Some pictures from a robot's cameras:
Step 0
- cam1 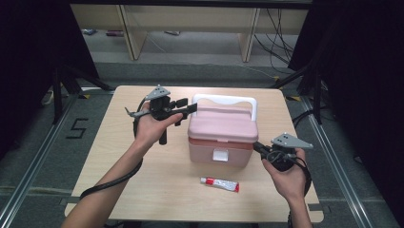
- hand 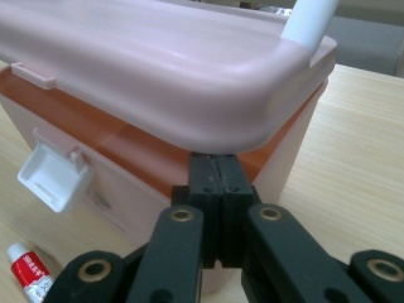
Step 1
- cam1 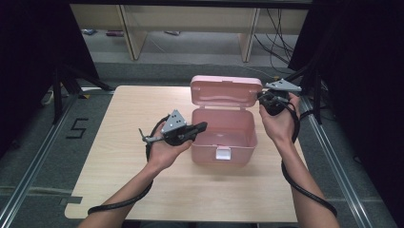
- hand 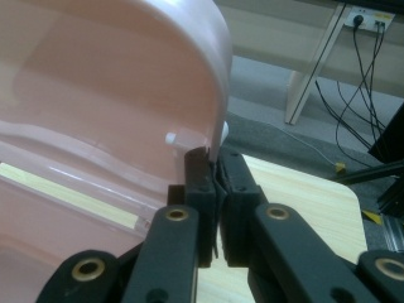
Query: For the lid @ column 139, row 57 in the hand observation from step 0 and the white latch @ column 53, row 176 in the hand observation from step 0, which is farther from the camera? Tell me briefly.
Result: It's the white latch.
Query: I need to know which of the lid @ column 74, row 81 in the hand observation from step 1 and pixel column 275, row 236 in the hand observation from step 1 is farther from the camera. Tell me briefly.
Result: Probably the lid @ column 74, row 81 in the hand observation from step 1.
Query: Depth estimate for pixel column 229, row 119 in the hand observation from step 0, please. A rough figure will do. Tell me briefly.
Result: Maybe 8 cm.
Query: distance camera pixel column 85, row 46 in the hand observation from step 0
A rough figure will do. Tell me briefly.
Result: The depth is 9 cm.
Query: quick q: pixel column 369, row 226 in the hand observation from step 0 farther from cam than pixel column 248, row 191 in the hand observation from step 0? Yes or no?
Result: yes
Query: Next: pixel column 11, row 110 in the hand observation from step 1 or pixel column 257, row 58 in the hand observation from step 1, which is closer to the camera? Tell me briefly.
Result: Pixel column 11, row 110 in the hand observation from step 1 is closest.
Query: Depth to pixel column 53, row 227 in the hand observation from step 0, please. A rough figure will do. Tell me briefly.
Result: 25 cm or so.
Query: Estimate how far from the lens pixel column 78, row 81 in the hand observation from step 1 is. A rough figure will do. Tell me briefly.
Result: I'd estimate 17 cm.
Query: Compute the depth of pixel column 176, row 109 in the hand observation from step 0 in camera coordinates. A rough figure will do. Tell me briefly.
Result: Its depth is about 8 cm.
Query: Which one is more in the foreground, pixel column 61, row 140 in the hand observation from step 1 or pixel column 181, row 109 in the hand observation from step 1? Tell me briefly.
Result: The closer one is pixel column 181, row 109 in the hand observation from step 1.
